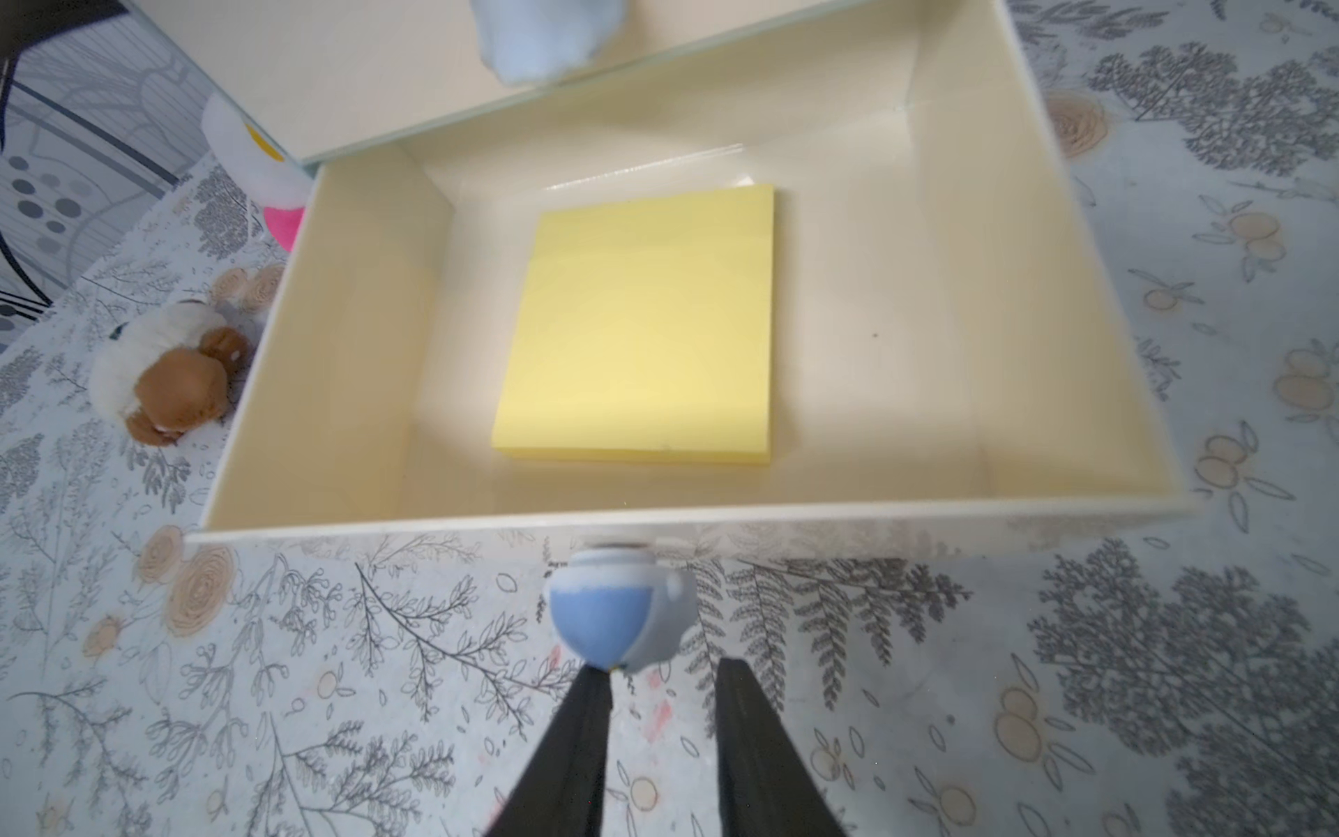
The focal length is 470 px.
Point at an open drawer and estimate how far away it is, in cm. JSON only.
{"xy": [334, 347], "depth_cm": 12.9}
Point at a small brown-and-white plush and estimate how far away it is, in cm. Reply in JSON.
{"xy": [174, 376], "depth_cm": 25.0}
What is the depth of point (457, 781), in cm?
16.2
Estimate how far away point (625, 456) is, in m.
0.13
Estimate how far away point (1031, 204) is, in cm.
9.0
